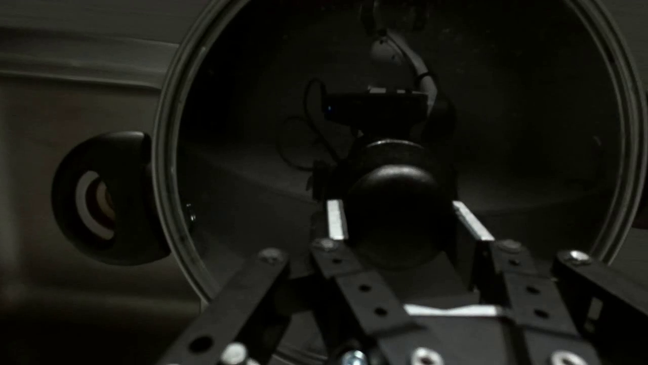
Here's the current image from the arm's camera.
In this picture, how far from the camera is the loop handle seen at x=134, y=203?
8.5 in

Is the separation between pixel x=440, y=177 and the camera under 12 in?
Yes

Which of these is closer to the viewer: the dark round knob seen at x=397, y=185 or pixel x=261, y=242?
The dark round knob seen at x=397, y=185

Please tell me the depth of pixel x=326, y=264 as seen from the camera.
4.5 in

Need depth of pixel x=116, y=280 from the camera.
21.8 in

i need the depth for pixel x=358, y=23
8.1 in

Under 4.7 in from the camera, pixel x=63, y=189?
No

